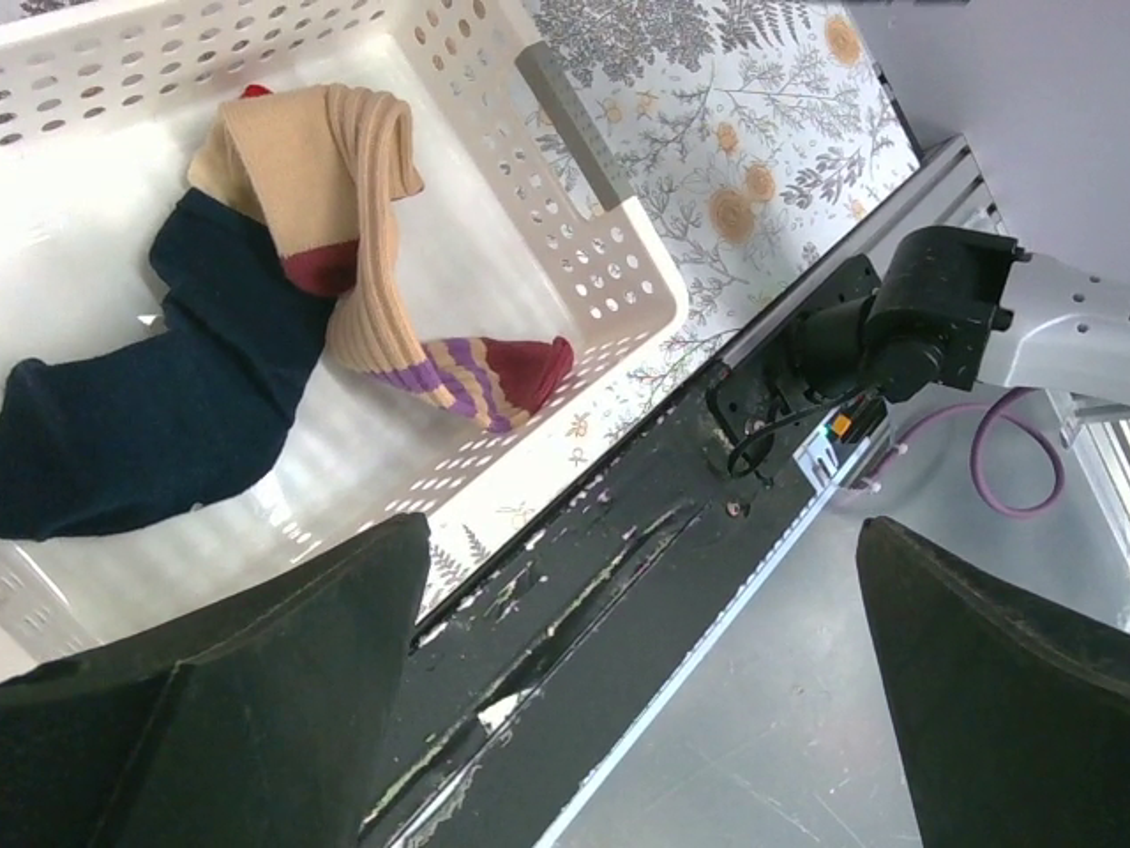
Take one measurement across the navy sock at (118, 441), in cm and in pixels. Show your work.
True span ≈ 13.9 cm
Endpoints: (24, 537), (284, 275)
Span in the image = √((284 − 24)² + (537 − 275)²) = 369 px
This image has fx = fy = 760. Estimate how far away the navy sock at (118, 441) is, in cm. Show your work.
Depth = focal length × true span / span in the image = 760 × 13.9 / 369 = 28.6 cm
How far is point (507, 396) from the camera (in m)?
0.365
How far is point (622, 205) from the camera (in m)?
0.361
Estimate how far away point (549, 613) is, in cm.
40.8
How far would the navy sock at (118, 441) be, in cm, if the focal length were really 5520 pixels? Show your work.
Depth = focal length × true span / span in the image = 5520 × 13.9 / 369 = 207.9 cm
